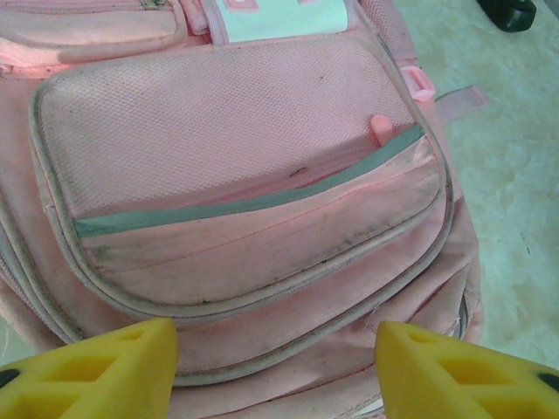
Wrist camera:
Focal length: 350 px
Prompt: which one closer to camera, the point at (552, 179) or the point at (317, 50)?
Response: the point at (317, 50)

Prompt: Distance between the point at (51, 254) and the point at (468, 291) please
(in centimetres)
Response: 22 centimeters

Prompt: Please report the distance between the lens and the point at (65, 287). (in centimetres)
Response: 14 centimeters

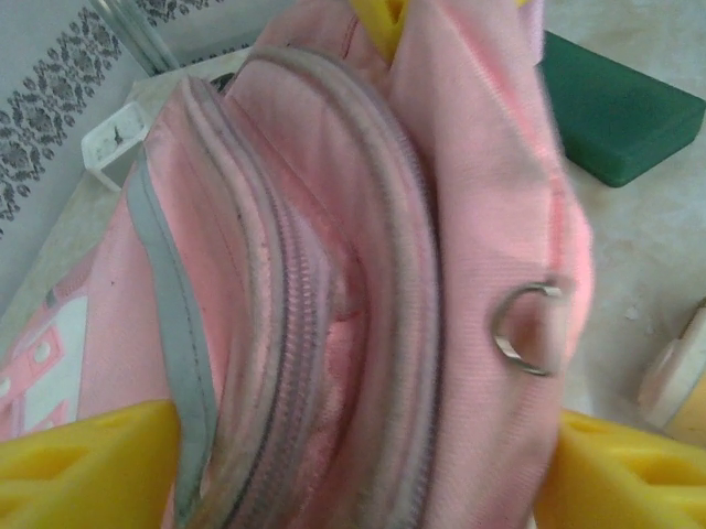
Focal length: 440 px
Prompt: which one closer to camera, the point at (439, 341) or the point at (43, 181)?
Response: the point at (439, 341)

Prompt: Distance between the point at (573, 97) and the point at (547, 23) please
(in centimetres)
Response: 14 centimeters

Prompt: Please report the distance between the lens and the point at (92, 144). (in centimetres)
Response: 50 centimeters

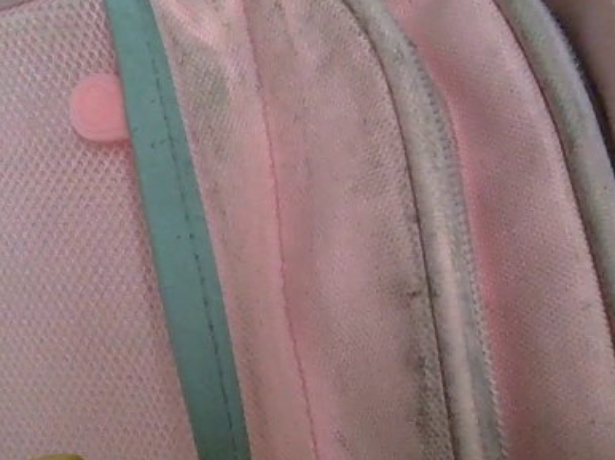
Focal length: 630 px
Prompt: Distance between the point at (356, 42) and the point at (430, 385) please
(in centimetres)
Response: 6 centimeters

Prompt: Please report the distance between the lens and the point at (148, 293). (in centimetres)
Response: 13 centimeters

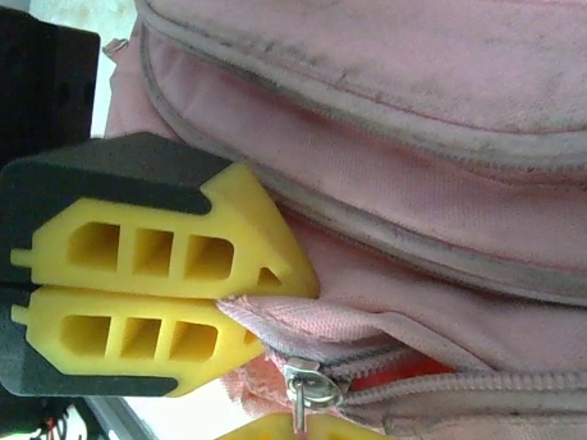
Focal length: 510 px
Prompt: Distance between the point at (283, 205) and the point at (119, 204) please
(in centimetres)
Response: 4 centimeters

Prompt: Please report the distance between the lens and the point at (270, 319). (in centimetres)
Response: 11 centimeters

